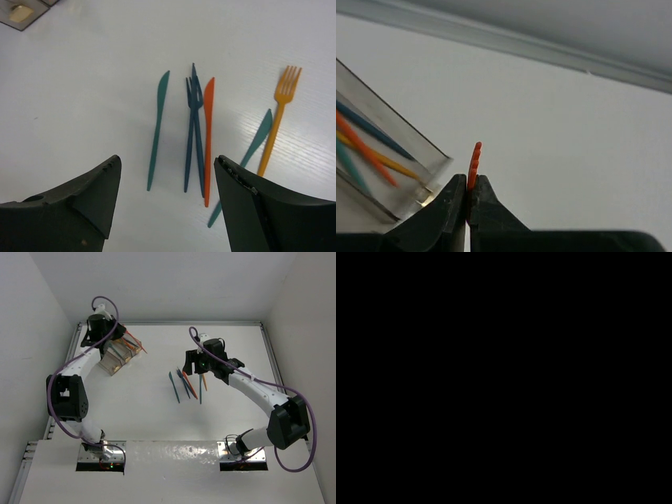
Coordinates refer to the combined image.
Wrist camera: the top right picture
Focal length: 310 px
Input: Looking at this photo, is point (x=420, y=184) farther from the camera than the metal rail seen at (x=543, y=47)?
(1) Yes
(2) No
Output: 2
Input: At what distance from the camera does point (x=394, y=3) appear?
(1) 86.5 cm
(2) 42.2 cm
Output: 2
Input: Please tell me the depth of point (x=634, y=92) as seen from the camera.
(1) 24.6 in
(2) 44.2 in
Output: 1
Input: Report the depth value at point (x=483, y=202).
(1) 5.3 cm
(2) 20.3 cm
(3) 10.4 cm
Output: 3
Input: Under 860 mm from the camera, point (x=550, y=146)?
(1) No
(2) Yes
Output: 2
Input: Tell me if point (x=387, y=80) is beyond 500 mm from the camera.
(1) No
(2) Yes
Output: 1
